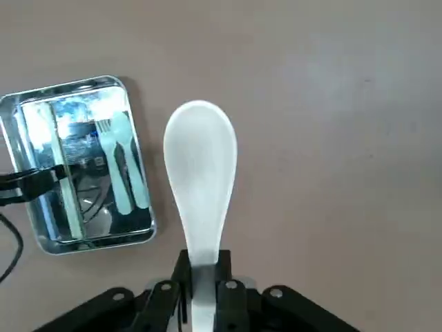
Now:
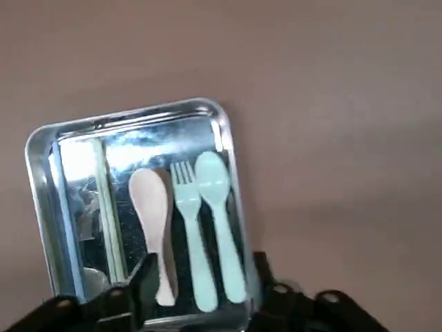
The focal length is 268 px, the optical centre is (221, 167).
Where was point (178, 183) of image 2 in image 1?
[101, 132]
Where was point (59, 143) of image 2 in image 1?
[21, 105]
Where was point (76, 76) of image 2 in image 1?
[28, 59]
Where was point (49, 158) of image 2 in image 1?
[15, 115]
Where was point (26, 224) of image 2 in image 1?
[5, 161]
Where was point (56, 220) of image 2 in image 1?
[25, 157]
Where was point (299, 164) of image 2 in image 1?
hidden
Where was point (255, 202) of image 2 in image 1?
[151, 143]
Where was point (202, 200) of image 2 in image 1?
[117, 142]
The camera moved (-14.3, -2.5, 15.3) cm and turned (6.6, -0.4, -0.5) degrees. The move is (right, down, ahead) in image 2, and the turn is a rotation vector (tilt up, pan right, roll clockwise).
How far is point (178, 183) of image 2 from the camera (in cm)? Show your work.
Match in image 1: (101, 132)
Lens distortion: small
Without the rotation = (101, 132) rotated by (-6.6, 0.4, 0.5) degrees = (104, 162)
Parallax in x = 104 − 178 = -74 px
Pixels from centre = 104 − 221 = -117 px
Depth = (focal length × move right − pixels from centre × move ahead) / parallax = (268 × (-14.3) − (-117) × 15.3) / (-74) = (-3832.4 − (-1790.1)) / (-74) = -2042.3 / (-74) = 27.6 cm
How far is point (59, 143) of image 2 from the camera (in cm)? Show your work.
Match in image 1: (21, 105)
Lens distortion: small
Without the rotation = (21, 105) rotated by (-6.6, 0.4, 0.5) degrees = (28, 135)
Parallax in x = 28 − 59 = -31 px
Pixels from centre = 28 − 221 = -193 px
Depth = (focal length × move right − pixels from centre × move ahead) / parallax = (268 × (-14.3) − (-193) × 15.3) / (-31) = (-3832.4 − (-2952.9)) / (-31) = -879.5 / (-31) = 28.4 cm
